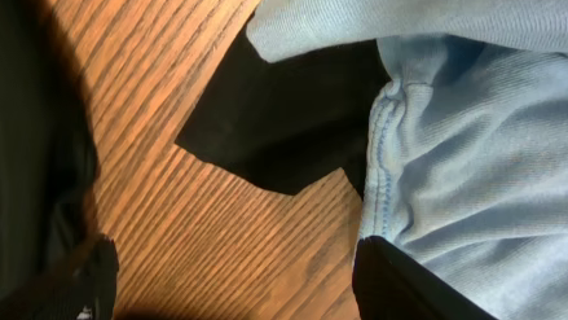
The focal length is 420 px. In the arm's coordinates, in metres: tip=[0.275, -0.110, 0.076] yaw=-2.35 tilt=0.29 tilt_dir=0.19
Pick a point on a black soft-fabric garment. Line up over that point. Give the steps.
Black soft-fabric garment: at (277, 123)
Where the gripper would land: (279, 146)
Gap right in the image ≈ -0.001 m
Gap up in the image ≈ 0.008 m
Image right, in the arm's axes = (cos(yaw), sin(yaw)) = (cos(-2.35), sin(-2.35)) = (-0.703, -0.711)
Image up, in the arm's axes = (-sin(yaw), cos(yaw)) = (0.711, -0.703)
Move = gap right × image right + gap up × image up = -0.001 × (-0.703, -0.711) + 0.008 × (0.711, -0.703) = (0.006, -0.005) m
Target = tip + move = (0.275, -0.110) + (0.006, -0.005) = (0.281, -0.115) m
Distance to move = √(0.006² + (-0.005)²) = 0.008 m
Lined up before moving (within 0.02 m)? 0.008 < 0.02, so yes
